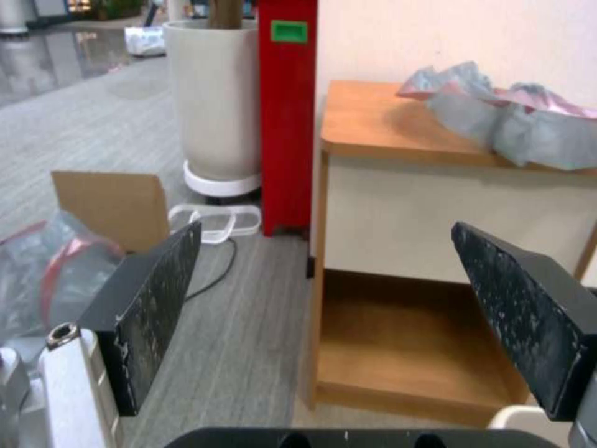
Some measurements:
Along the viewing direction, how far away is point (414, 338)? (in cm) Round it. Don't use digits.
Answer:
sixty-seven centimetres
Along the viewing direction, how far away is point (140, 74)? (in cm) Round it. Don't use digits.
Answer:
two hundred ninety-two centimetres
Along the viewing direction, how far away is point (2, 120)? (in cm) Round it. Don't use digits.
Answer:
one hundred eighty-six centimetres
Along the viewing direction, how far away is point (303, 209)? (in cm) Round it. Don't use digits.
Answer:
one hundred three centimetres
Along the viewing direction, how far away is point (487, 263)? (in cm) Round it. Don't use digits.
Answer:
ten centimetres
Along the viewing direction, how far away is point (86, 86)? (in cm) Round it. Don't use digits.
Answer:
two hundred fifty-three centimetres
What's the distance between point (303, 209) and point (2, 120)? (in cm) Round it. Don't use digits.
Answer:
two hundred nine centimetres
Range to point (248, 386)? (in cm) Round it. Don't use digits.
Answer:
sixty-six centimetres
